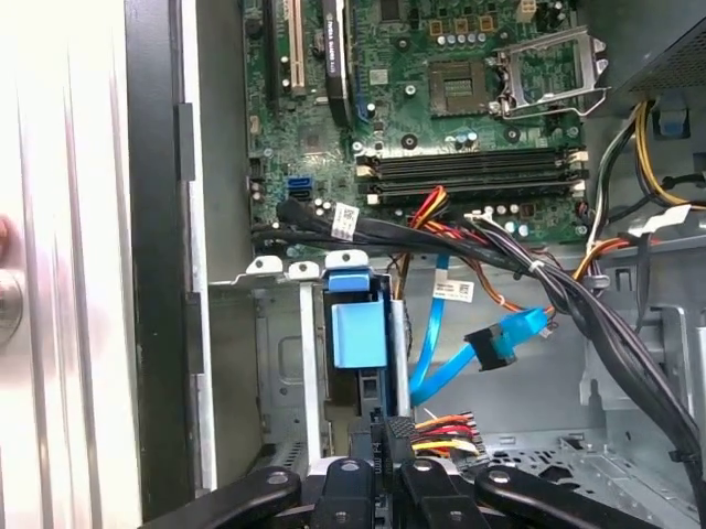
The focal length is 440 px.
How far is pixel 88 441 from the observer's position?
0.347 m

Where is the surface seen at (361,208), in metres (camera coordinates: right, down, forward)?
(0.008, -0.044, 0.322)

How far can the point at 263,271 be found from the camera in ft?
0.592

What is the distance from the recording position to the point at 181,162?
0.568ft

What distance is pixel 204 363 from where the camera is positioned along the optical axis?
17.2cm

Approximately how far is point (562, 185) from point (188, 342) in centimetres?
25.5

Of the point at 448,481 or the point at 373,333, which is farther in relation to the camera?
the point at 373,333

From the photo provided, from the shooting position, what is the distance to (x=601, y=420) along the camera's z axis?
0.322m

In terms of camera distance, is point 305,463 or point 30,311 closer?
point 305,463

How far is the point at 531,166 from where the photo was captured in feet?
1.011

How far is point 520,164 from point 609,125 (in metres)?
0.082

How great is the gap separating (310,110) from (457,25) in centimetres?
12.4

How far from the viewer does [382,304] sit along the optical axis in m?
0.181

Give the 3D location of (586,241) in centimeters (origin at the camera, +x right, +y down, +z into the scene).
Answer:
(17.1, -2.0, 31.5)

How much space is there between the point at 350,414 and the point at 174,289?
0.286 ft

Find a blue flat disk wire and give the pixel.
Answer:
[444,376]

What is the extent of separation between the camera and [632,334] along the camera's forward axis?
0.228 m

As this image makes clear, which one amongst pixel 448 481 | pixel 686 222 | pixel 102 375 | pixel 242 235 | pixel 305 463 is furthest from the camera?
pixel 102 375
